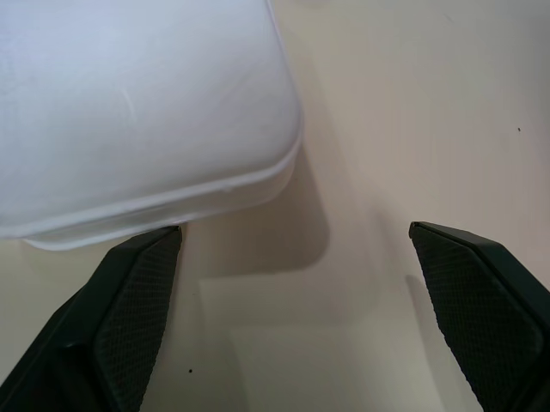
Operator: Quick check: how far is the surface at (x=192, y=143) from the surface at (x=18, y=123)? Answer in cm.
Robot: 4.2 cm
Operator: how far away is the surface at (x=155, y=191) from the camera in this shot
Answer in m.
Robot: 0.079 m
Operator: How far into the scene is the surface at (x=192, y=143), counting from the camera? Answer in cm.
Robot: 7.9 cm
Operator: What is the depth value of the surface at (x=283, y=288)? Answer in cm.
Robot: 10.5 cm
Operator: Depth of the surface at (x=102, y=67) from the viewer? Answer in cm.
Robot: 8.5 cm
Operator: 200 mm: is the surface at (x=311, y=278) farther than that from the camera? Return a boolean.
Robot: false
